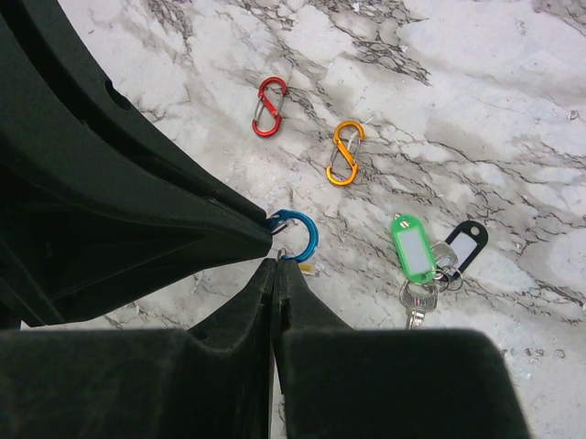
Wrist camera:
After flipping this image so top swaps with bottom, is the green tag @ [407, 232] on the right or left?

Right

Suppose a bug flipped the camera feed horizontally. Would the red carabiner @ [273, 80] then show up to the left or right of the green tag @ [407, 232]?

Right

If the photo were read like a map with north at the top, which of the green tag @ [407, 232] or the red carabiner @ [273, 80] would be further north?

The red carabiner

